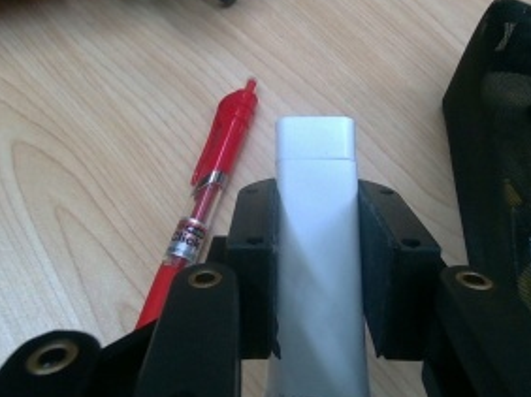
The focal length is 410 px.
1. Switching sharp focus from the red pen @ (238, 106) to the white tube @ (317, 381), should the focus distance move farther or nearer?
nearer
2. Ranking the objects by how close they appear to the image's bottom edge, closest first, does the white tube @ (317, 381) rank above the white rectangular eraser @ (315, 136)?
yes
